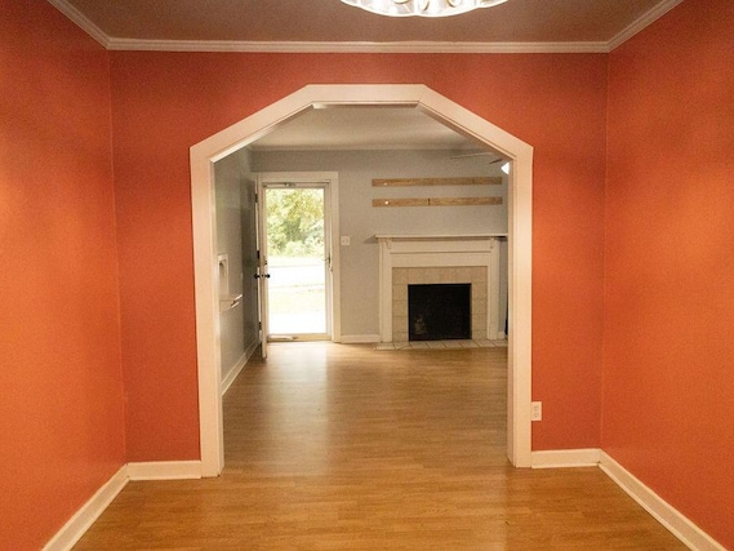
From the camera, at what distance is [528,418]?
3.23m

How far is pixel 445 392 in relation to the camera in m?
4.80

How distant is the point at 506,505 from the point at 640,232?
157 cm

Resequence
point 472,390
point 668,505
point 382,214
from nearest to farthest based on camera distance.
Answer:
point 668,505 → point 472,390 → point 382,214

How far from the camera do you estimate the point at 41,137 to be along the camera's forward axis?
90.8 inches

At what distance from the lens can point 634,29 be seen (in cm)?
283

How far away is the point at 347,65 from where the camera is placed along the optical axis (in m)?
3.07

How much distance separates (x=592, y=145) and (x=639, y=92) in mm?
399

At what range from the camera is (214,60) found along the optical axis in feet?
9.91

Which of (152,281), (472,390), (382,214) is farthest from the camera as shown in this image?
(382,214)

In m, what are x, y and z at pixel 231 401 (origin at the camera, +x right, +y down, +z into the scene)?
(-1.15, 1.07, 4.62)

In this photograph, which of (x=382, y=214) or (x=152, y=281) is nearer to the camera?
(x=152, y=281)

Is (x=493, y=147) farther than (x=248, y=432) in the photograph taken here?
No

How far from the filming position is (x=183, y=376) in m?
3.13

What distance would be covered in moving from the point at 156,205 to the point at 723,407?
114 inches

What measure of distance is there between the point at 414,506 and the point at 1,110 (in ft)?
8.32

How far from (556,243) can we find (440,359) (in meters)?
3.07

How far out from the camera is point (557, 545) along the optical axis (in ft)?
8.05

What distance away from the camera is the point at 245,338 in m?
6.26

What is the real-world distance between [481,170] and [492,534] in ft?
17.0

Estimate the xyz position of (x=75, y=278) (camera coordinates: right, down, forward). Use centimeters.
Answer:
(-139, 1, 259)

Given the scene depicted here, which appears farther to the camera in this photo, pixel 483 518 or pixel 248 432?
pixel 248 432

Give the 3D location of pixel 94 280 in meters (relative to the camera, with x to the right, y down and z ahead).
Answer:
(-1.40, 0.03, 2.80)
